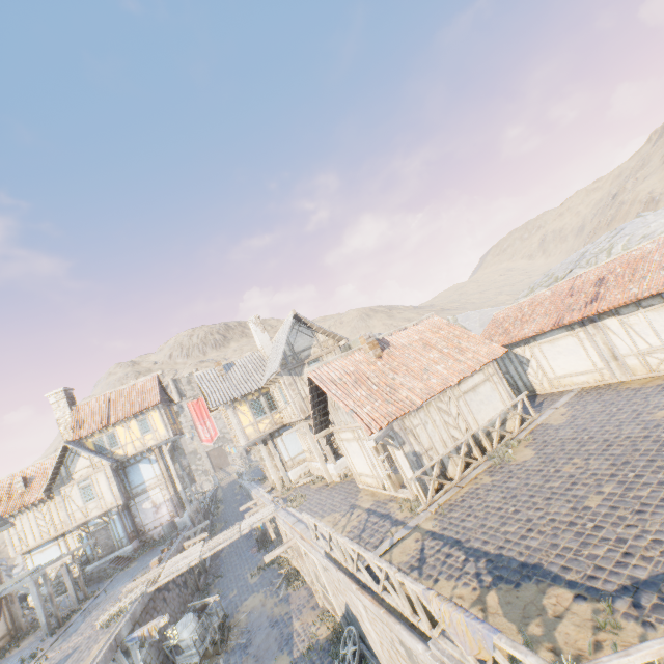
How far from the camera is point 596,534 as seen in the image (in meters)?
6.68

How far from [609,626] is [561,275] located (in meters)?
27.8

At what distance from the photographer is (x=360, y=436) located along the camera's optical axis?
14078 millimetres

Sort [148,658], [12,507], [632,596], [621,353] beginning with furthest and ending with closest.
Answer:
[12,507] → [148,658] → [621,353] → [632,596]

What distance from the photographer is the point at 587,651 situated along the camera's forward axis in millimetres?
4773

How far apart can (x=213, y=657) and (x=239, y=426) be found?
35.9 feet

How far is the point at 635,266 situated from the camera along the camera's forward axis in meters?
12.9

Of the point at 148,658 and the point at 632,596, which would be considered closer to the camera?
the point at 632,596

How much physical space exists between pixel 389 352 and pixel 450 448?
15.9 ft

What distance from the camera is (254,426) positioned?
22297 millimetres

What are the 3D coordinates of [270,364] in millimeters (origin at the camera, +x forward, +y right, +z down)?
(22625, -4207, 2227)

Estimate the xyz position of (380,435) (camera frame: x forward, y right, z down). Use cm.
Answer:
(1081, 157, 336)

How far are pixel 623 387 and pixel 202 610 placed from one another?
23.9m

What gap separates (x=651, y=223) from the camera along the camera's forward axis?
23109 millimetres

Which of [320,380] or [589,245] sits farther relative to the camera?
[589,245]

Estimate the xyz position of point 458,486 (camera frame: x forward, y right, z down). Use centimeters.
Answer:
(1131, 430, 525)

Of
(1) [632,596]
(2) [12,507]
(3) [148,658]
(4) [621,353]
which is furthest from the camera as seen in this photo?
(2) [12,507]

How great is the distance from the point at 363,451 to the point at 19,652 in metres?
20.1

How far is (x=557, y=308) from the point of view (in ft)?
49.1

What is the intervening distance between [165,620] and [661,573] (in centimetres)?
1610

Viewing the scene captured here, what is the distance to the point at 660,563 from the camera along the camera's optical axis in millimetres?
5496

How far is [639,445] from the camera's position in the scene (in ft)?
28.9
